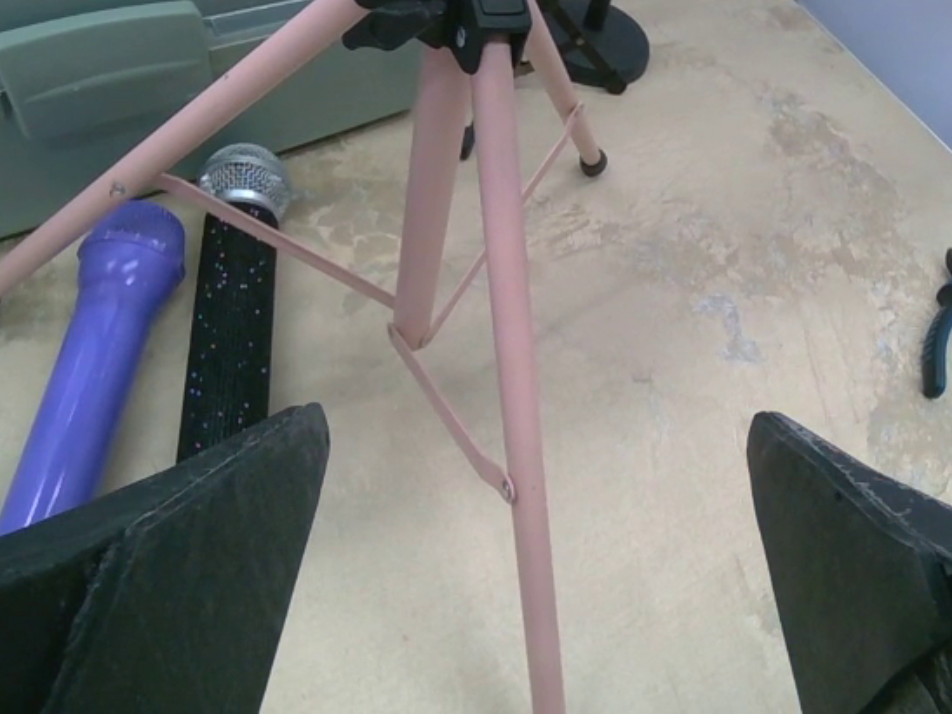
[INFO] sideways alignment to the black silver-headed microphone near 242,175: 7.0 inches left.
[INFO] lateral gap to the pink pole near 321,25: 3.0 inches left.
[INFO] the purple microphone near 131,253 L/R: Left.
